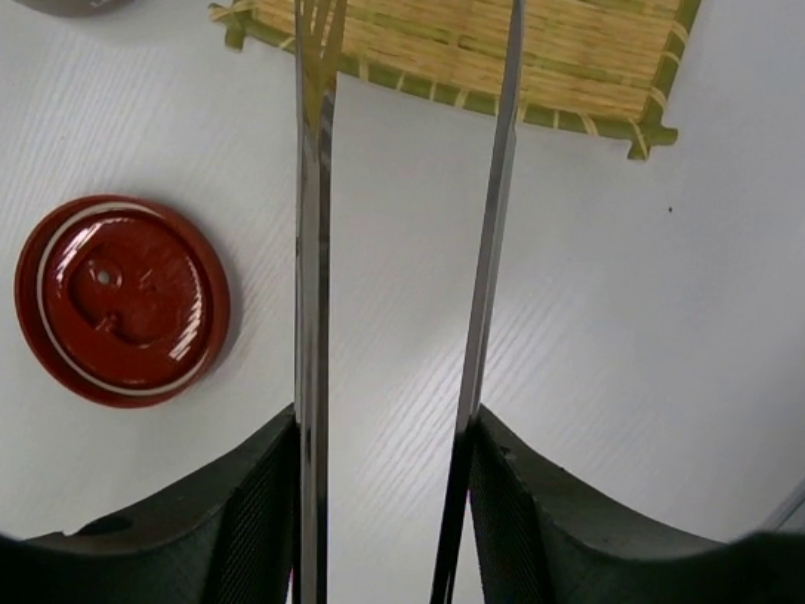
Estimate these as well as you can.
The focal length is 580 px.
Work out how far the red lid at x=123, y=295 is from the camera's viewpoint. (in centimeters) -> about 32.4 cm
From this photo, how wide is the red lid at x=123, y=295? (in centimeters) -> about 12.0 cm
